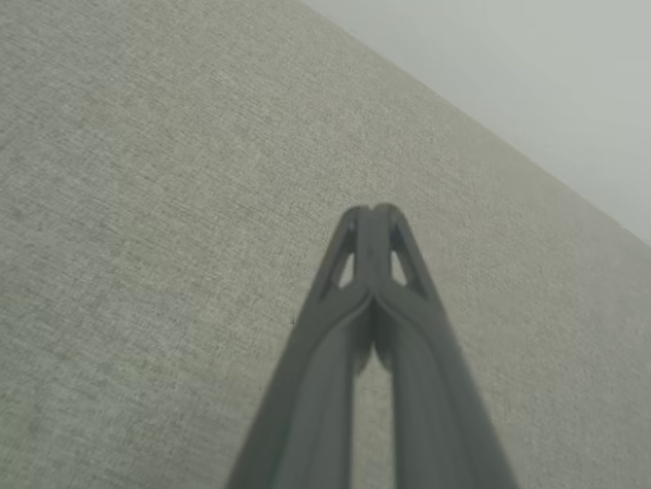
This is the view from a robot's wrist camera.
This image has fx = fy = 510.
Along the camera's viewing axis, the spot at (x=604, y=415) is 11.3 in out.
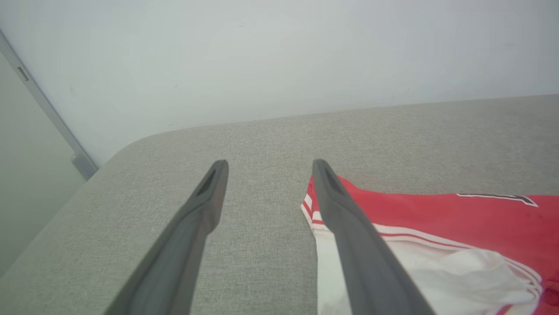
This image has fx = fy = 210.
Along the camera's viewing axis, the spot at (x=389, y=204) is 8.8 in out.
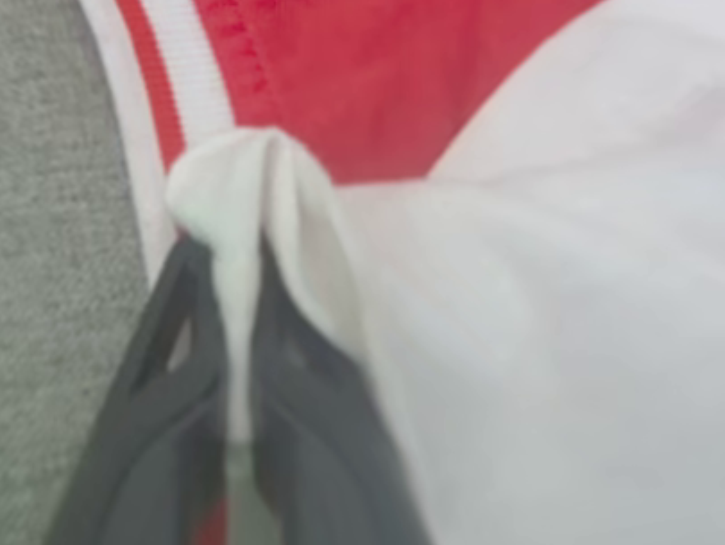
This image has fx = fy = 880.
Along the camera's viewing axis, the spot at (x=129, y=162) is 4.2 in out.
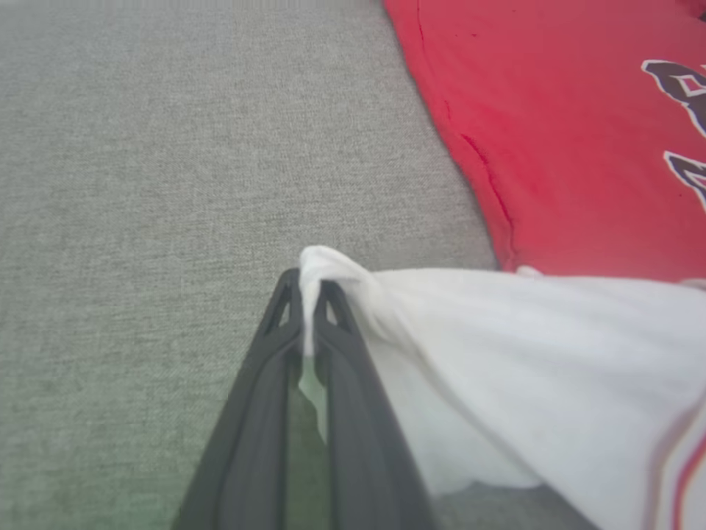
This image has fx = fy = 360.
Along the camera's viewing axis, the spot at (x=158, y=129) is 6.1 in out.
